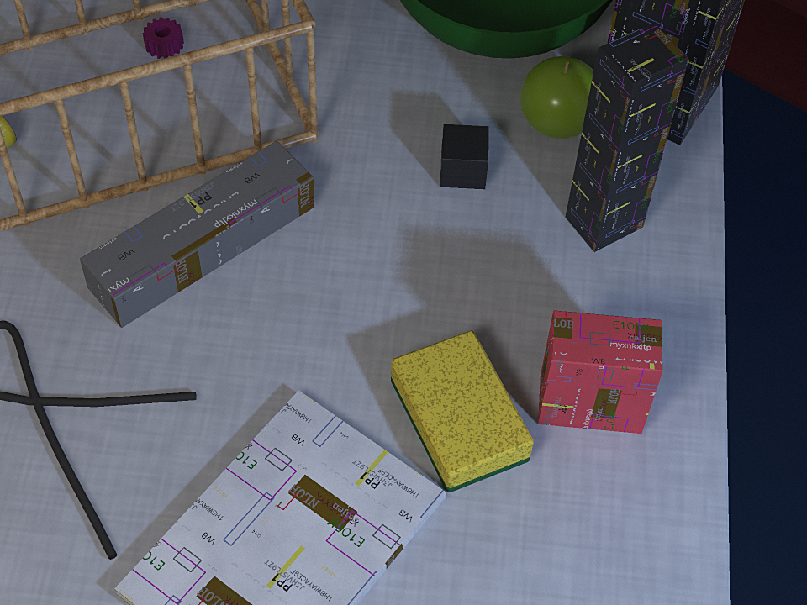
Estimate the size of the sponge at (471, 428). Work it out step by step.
Real span ≈ 10.1 cm
Edge pixels: (429, 345), (494, 474)
Span in pixels = √((494 - 429)² + (474 - 345)²) = 144 px
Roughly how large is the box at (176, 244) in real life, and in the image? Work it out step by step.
Real span ≈ 17.8 cm
Edge pixels: (95, 296), (302, 167)
Span in pixels = √((302 - 95)² + (296 - 167)²) = 244 px
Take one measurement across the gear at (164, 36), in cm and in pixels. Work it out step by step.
Real span ≈ 3.1 cm
Edge pixels: (144, 40), (182, 34)
Span in pixels = √((182 - 144)² + (40 - 34)²) = 38 px
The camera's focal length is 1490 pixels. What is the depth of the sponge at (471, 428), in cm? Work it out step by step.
Depth = focal length × real span / span in pixels = 1490 × 10.1 / 144 = 104.5 cm
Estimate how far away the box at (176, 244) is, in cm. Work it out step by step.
Depth = focal length × real span / span in pixels = 1490 × 17.8 / 244 = 108.7 cm
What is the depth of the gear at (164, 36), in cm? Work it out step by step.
Depth = focal length × real span / span in pixels = 1490 × 3.1 / 38 = 121.6 cm
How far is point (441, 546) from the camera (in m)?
0.978
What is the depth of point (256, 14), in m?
1.222
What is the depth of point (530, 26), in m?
1.230
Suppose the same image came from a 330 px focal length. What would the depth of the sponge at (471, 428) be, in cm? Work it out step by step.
Depth = focal length × real span / span in pixels = 330 × 10.1 / 144 = 23.1 cm
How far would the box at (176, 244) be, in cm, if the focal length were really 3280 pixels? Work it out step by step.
Depth = focal length × real span / span in pixels = 3280 × 17.8 / 244 = 239.3 cm
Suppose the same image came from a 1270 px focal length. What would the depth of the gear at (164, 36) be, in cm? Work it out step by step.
Depth = focal length × real span / span in pixels = 1270 × 3.1 / 38 = 103.6 cm
